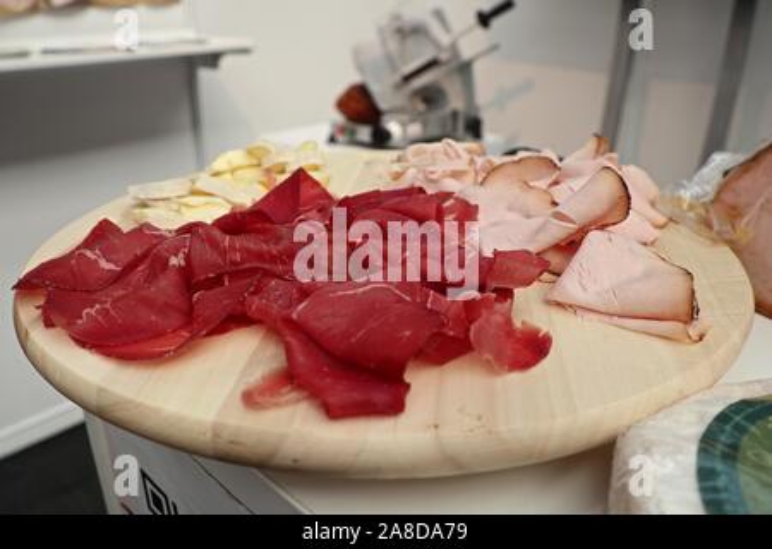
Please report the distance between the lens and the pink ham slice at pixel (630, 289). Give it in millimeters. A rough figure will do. 626
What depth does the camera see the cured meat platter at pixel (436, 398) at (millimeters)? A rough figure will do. 557
